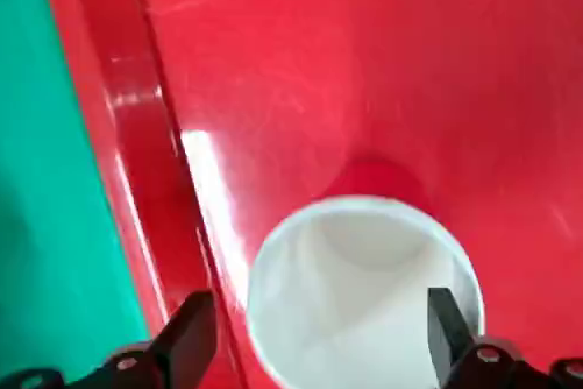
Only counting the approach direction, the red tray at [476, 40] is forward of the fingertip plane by 0.06 meters.
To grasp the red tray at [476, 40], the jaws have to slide right.
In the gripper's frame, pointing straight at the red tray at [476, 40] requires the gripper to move up.
